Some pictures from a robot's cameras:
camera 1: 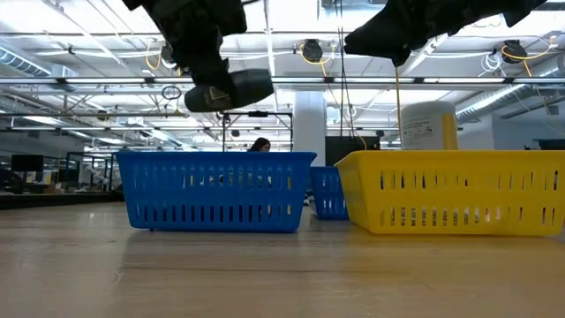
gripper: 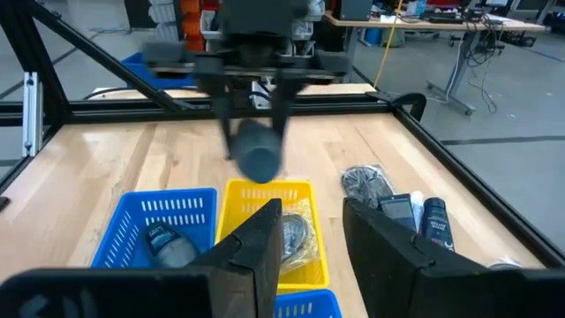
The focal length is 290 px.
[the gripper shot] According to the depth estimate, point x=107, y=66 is 20.7 in from the camera.
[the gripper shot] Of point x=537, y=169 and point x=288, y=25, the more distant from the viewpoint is point x=537, y=169.
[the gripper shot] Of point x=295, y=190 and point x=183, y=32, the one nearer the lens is point x=295, y=190.
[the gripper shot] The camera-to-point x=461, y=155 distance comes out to 85.7 in.
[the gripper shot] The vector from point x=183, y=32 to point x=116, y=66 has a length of 86.6 in.
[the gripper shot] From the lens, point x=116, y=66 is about 20.8 in away.
